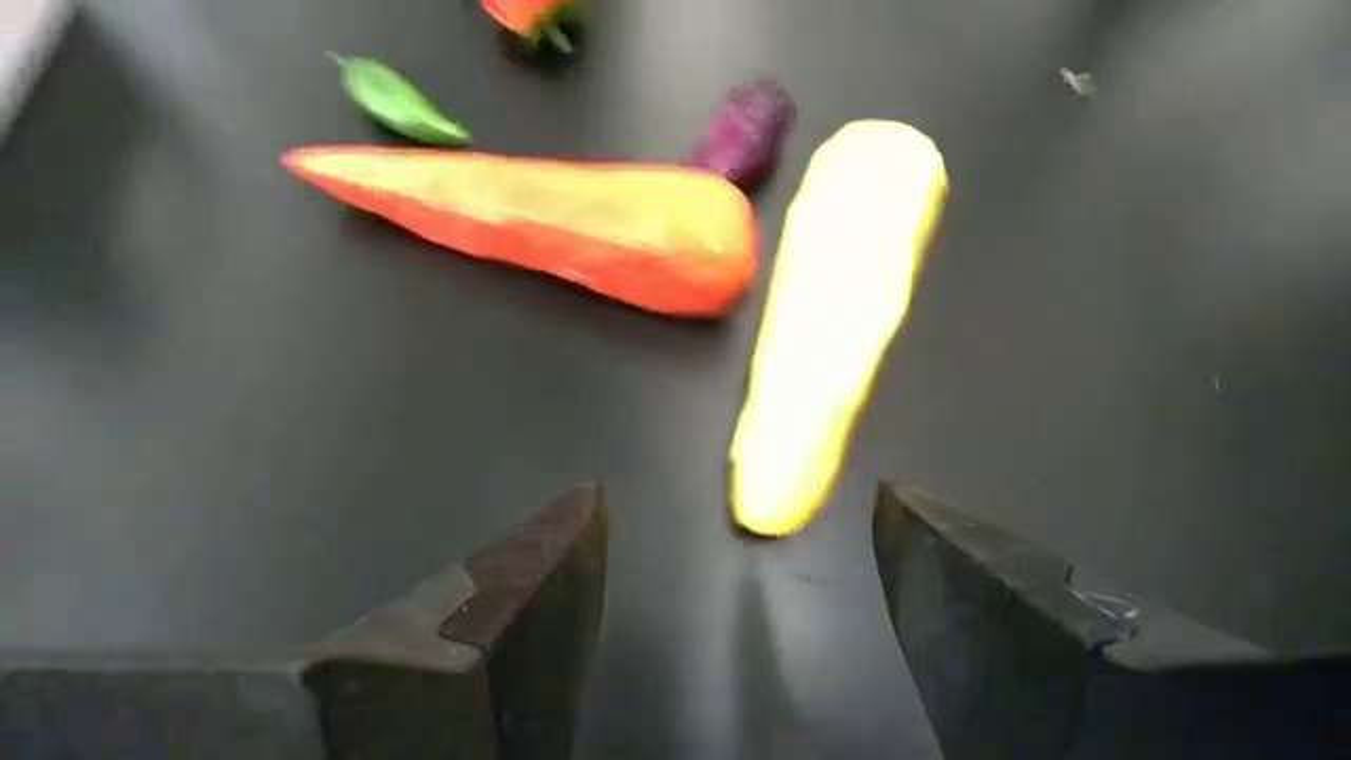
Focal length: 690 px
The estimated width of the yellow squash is 33 mm.
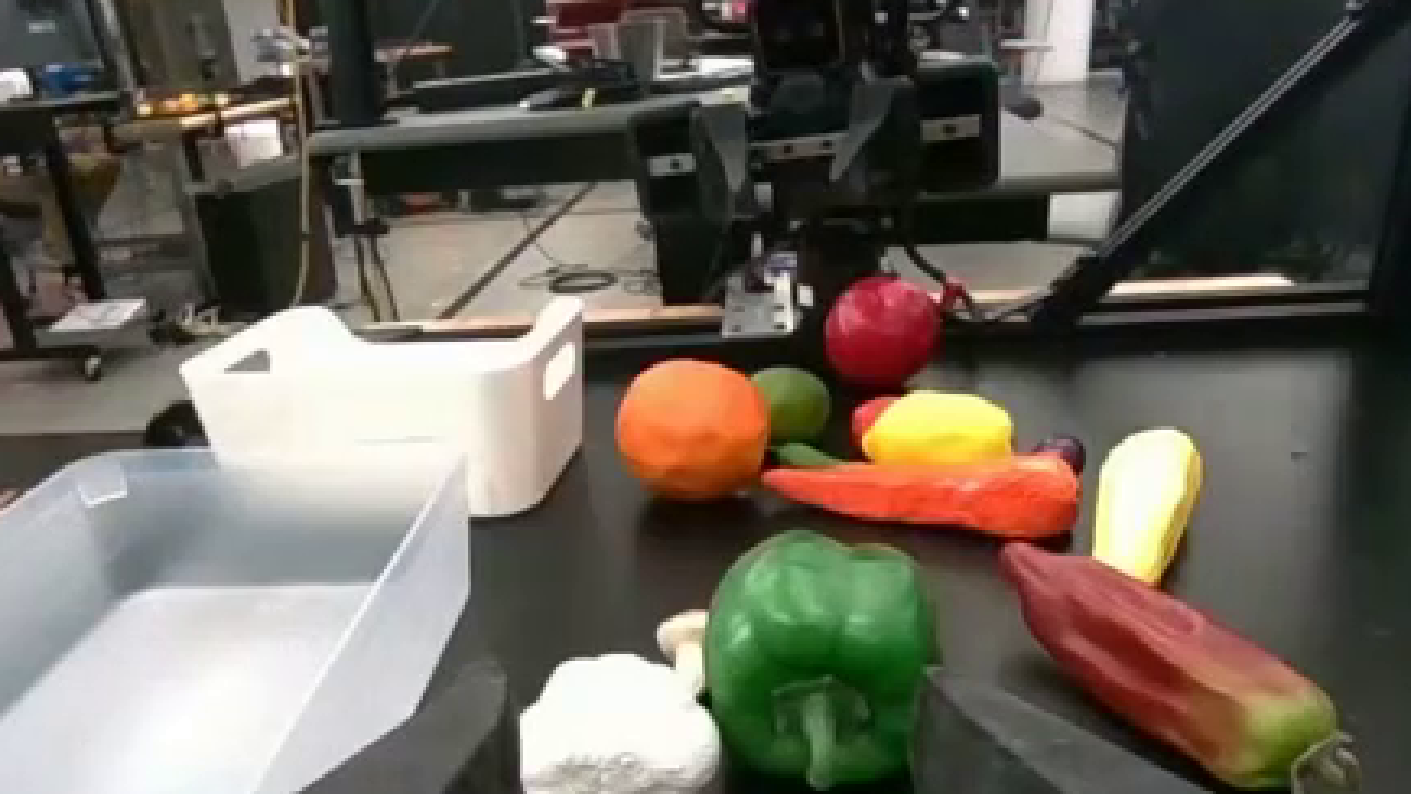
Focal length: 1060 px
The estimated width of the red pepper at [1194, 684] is 41 mm.
